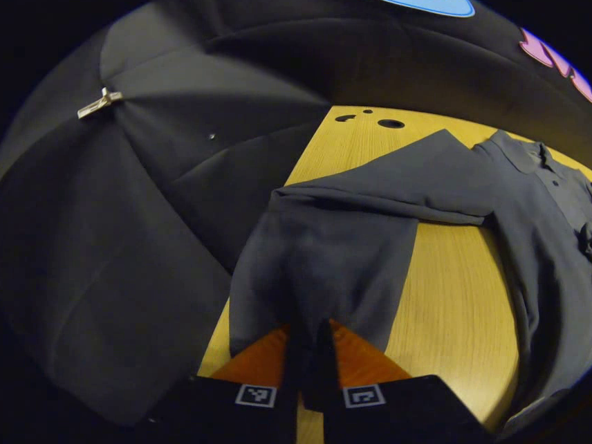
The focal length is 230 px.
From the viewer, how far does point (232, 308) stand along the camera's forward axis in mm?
144

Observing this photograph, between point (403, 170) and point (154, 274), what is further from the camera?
point (154, 274)

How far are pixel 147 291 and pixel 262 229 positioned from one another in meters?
0.39

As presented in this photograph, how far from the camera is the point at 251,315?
139 millimetres

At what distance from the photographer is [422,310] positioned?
131mm

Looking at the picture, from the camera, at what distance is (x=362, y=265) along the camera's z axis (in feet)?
0.52

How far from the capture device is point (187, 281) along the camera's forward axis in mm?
467

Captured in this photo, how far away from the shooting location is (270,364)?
0.08 m

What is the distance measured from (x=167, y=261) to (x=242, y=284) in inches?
14.55

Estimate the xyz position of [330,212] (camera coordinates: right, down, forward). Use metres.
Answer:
(0.031, -0.010, 0.199)

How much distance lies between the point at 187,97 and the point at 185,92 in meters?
0.02

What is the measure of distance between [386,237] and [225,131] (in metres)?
0.45

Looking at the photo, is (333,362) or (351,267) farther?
(351,267)

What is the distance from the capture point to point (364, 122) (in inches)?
16.08

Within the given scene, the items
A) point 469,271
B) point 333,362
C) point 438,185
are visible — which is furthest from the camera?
point 438,185

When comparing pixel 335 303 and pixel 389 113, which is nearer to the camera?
pixel 335 303

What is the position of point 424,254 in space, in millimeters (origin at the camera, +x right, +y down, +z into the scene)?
(108, 31, 163)

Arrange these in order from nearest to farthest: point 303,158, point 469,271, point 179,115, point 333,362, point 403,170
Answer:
point 333,362
point 469,271
point 403,170
point 303,158
point 179,115

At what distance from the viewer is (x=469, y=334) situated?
104mm

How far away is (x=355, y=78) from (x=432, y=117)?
212 mm

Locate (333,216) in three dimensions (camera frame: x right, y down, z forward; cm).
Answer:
(3.3, -0.5, 19.5)

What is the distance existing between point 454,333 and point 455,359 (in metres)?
0.02

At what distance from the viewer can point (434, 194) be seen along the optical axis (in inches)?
7.17
